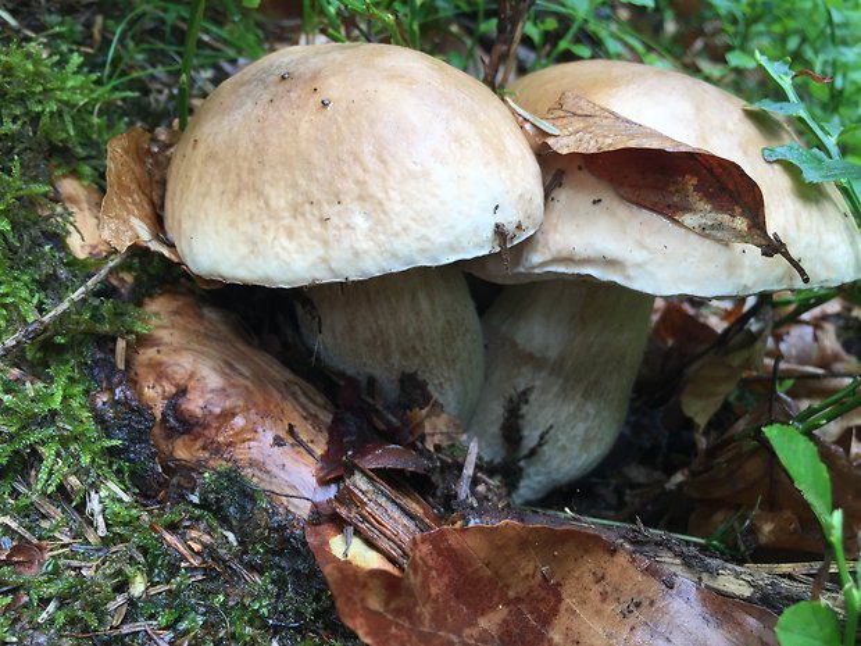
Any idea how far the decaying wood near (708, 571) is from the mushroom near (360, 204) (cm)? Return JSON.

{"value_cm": 12.1}

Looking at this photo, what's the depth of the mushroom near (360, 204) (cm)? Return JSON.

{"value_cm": 22.7}

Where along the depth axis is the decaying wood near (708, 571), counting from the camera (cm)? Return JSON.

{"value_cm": 23.7}

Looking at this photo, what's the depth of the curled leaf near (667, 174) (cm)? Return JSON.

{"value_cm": 24.7}

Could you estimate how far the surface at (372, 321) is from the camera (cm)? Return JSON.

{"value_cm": 28.2}

